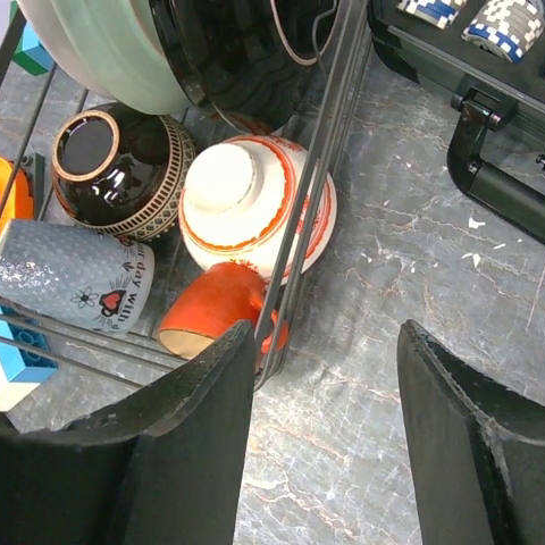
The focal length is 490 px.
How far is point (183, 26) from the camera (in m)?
0.242
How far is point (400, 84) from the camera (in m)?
0.373
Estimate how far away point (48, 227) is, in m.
0.311
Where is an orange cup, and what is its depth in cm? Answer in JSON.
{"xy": [221, 300], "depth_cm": 28.8}
